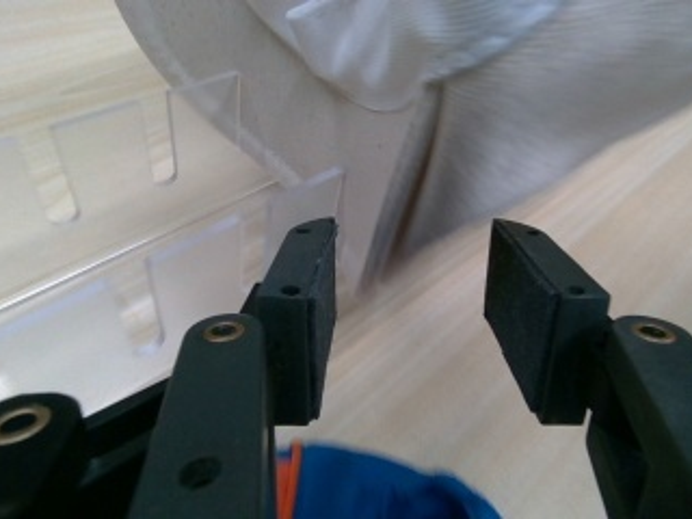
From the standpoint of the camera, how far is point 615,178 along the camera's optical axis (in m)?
0.28

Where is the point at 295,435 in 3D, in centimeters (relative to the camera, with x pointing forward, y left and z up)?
(17.0, 1.8, -6.3)

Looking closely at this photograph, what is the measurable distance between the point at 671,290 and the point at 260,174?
0.715 ft

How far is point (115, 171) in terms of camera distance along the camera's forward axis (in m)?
0.18

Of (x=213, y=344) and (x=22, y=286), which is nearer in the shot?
(x=213, y=344)

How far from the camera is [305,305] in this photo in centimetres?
8.0

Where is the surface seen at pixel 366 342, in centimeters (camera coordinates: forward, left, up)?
(19.5, -0.9, -3.5)

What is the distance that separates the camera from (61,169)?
16.8 cm

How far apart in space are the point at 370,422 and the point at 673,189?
24.6cm

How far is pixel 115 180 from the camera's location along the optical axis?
182mm

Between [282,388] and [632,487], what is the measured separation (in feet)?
0.18

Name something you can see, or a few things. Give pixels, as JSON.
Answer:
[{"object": "slotted acrylic wall", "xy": [141, 217]}, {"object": "cloth", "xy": [530, 120]}]

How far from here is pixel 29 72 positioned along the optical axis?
10.94 inches

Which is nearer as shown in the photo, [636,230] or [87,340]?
[87,340]

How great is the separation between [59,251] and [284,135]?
96 millimetres

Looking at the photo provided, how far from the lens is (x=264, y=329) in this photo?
0.08 meters

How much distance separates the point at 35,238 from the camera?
0.18m
